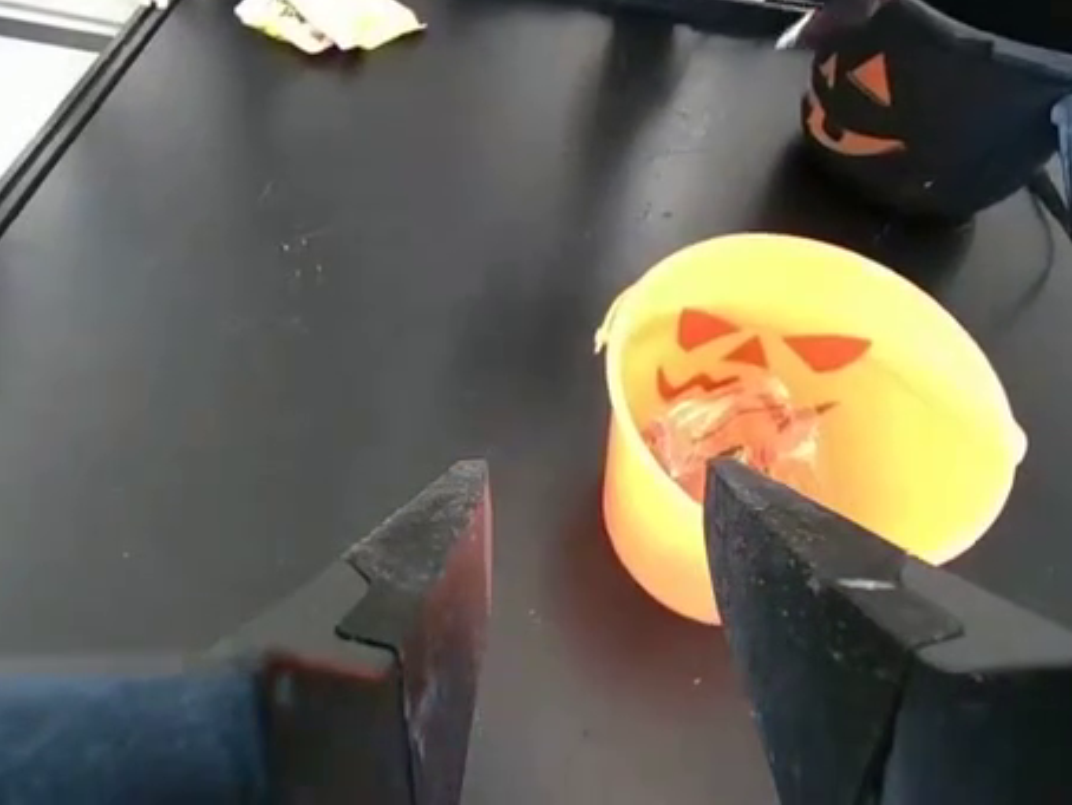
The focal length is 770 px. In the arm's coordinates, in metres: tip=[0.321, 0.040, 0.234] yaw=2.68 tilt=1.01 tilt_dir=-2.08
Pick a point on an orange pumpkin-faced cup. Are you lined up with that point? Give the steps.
Orange pumpkin-faced cup: pixel (754, 305)
Where the gripper would land if it went straight down: (501, 790)
Offset right in the picture ≈ 0.103 m
Offset up in the picture ≈ 0.176 m
Picture right, in the arm's axes = (cos(yaw), sin(yaw)) = (cos(2.68), sin(2.68)) = (-0.895, 0.445)
Picture up, in the arm's axes = (-sin(yaw), cos(yaw)) = (-0.445, -0.895)
Move = offset right × picture right + offset up × picture up = 0.103 × (-0.895, 0.445) + 0.176 × (-0.445, -0.895) = (-0.171, -0.112) m
Goal = tip + move = (0.321, 0.040) + (-0.171, -0.112) = (0.150, -0.072) m
Length of the move = √((-0.171)² + (-0.112)²) = 0.204 m
Lined up (within 0.02 m)? 0.204 ≥ 0.02, so no
